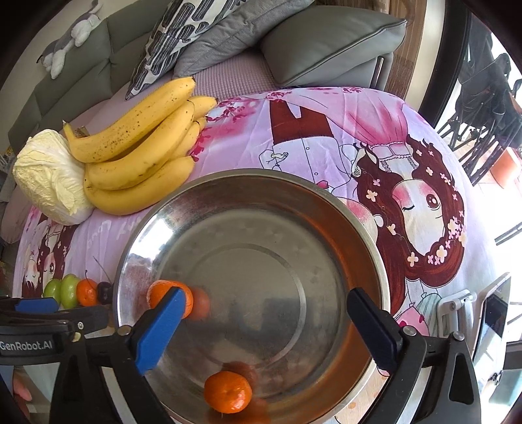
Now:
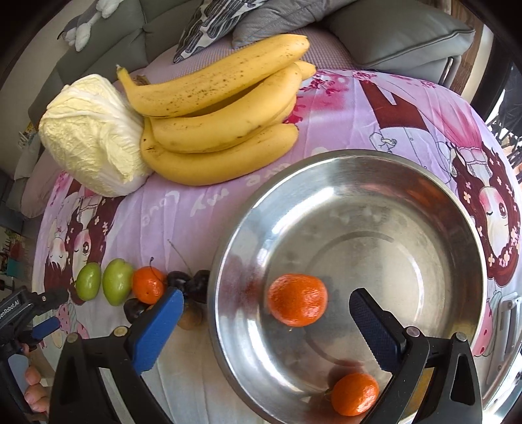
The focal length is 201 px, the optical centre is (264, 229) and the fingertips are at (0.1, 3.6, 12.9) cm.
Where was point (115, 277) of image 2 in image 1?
[67, 288]
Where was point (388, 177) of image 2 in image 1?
[258, 192]
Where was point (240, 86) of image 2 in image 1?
[140, 134]
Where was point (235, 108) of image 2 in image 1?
[137, 152]
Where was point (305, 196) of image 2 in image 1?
[186, 218]
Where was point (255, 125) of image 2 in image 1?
[151, 164]
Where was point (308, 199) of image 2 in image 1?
[189, 220]
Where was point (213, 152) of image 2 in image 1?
[127, 188]
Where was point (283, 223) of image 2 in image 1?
[170, 241]
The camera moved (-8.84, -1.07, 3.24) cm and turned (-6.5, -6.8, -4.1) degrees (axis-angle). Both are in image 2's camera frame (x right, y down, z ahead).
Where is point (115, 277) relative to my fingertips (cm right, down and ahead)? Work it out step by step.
Same point in image 1: (67, 288)
Lens distortion: too large to triangulate
Depth ≈ 16.4 cm
Right of the camera ≈ -15.7 cm
Down from the camera ≈ 5.0 cm
Offset = (right, down, depth) - fingertips = (-15.7, 5.0, 16.4) - (0.1, 3.6, 12.9) = (-15.8, 1.4, 3.5) cm
Between the fingers? no
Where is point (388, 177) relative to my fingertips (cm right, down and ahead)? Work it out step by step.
Same point in image 1: (258, 192)
Lens distortion: too large to triangulate
Depth ≈ 14.6 cm
Right of the camera ≈ 10.7 cm
Down from the camera ≈ -4.5 cm
Offset = (right, down, depth) - fingertips = (10.7, -4.5, 14.6) - (0.1, 3.6, 12.9) = (10.6, -8.1, 1.7) cm
Between the fingers? no
